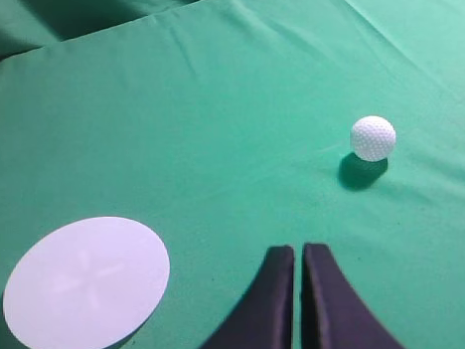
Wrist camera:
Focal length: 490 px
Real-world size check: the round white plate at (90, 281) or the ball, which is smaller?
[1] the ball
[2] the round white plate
1
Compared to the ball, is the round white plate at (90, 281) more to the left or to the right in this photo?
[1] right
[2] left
2
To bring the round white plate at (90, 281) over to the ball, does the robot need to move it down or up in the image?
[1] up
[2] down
1
